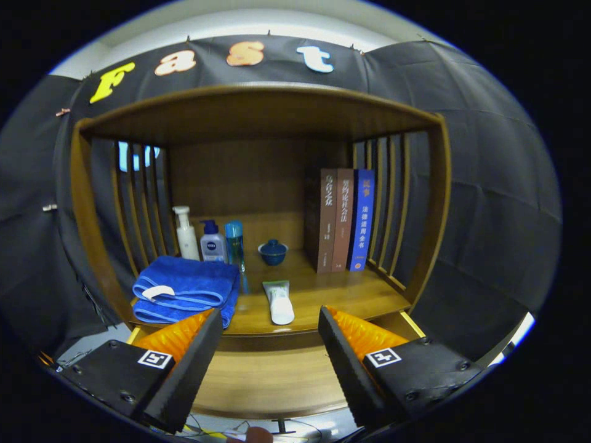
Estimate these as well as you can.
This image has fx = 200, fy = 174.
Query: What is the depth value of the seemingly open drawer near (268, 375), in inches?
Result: 10.1
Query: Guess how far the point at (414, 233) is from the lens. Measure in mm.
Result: 819
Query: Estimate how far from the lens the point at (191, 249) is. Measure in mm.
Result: 416
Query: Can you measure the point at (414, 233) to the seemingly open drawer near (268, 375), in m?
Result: 0.856
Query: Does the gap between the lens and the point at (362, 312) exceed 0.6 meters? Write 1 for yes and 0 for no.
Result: 0
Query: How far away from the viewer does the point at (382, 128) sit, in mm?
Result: 335
